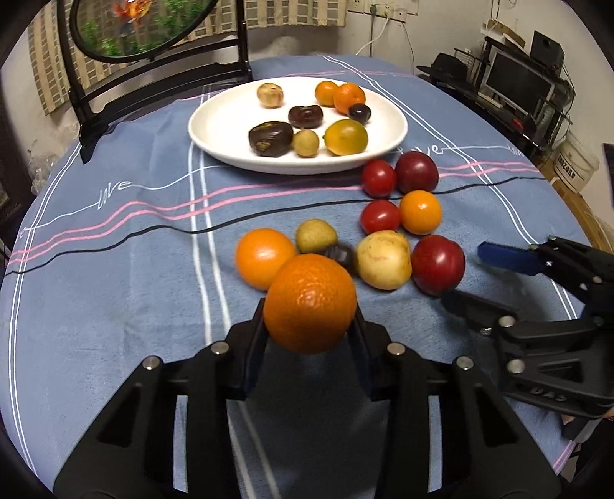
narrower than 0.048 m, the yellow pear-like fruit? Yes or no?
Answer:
yes
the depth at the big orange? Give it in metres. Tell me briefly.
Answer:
0.089 m.
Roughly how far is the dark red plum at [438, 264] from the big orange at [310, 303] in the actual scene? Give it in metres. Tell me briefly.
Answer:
About 0.088 m.
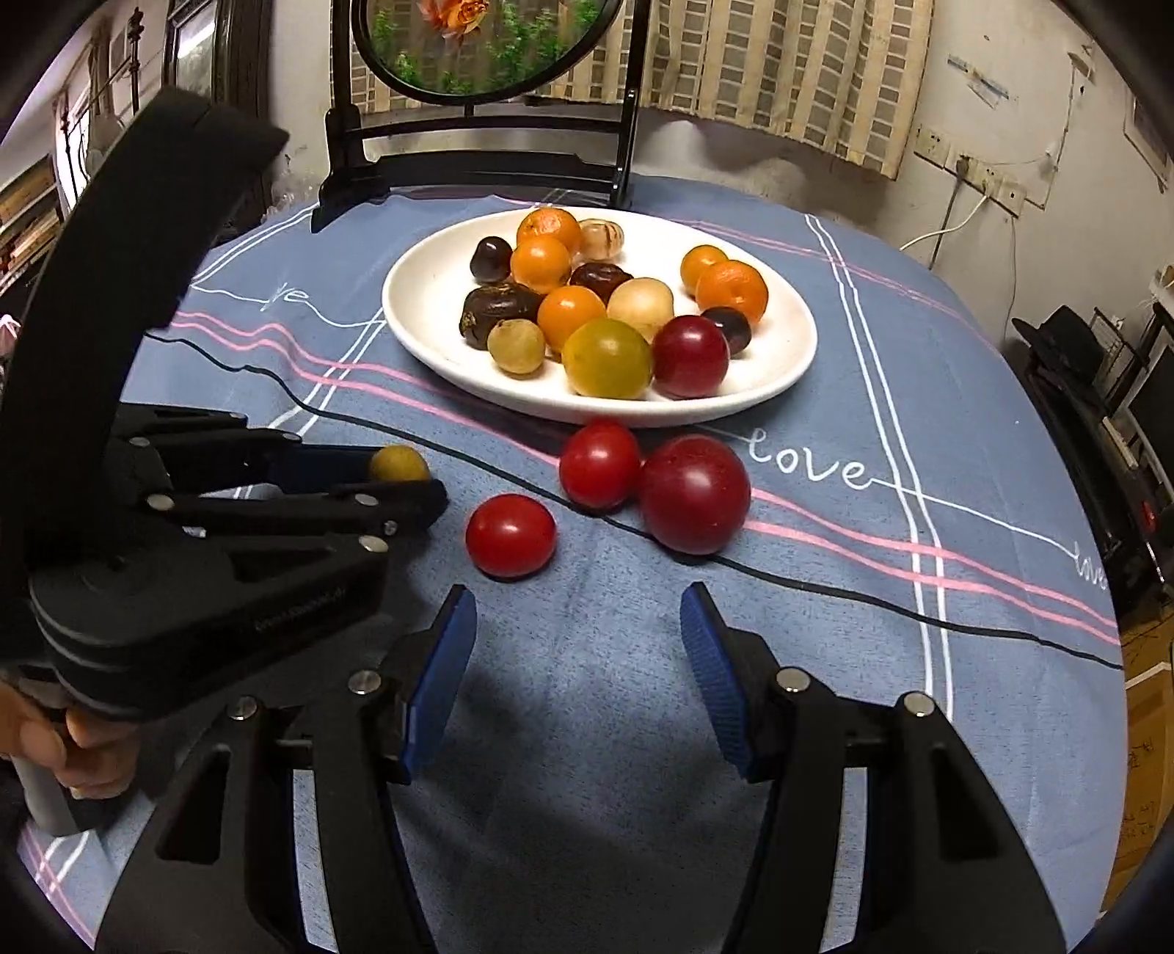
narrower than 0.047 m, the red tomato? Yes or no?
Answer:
yes
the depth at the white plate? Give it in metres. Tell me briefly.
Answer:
0.251 m.
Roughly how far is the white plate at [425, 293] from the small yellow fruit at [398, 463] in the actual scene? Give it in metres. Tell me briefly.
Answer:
About 0.145 m.
